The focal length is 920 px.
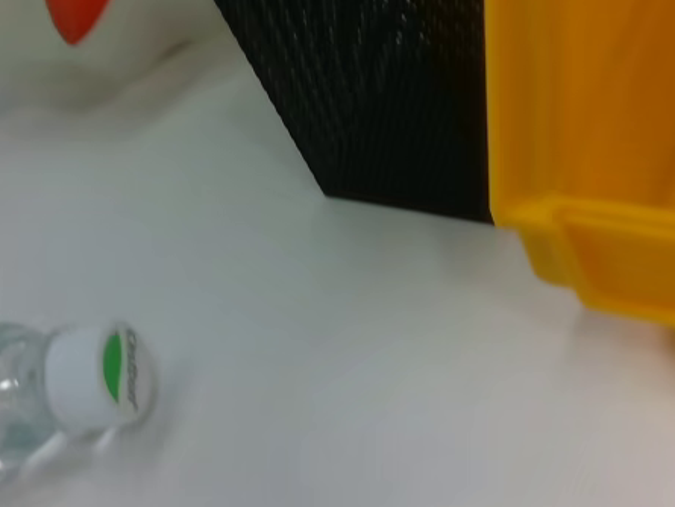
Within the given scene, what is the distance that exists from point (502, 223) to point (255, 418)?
4.30 inches

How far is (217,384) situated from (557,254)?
12.8 cm

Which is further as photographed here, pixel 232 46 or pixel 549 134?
pixel 232 46

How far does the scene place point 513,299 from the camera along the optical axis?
277 mm

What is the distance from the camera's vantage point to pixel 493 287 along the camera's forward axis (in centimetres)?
28.3

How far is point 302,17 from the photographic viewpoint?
256 millimetres

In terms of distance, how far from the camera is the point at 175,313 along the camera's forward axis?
1.074 ft

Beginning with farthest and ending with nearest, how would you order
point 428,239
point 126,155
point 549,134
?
point 126,155, point 428,239, point 549,134

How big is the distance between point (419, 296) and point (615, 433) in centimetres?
7.5

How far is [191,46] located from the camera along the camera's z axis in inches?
17.24

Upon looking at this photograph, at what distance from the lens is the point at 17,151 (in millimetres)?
437

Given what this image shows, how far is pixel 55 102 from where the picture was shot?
1.482 feet

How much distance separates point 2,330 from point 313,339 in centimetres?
9.7

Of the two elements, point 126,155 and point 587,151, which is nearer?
point 587,151

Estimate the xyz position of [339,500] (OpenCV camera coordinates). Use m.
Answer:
(0.000, 0.068, 0.256)

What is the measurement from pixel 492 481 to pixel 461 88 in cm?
10.8

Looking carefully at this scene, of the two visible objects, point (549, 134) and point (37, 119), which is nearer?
point (549, 134)

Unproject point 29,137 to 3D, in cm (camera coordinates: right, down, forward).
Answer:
(-14.9, -5.6, 44.1)

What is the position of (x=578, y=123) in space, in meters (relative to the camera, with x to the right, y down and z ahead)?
(0.057, -0.031, 0.220)

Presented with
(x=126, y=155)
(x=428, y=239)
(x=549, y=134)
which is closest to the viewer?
(x=549, y=134)

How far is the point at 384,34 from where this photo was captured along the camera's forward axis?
247 millimetres

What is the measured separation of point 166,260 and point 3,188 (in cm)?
12.0

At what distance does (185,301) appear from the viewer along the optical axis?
329 mm
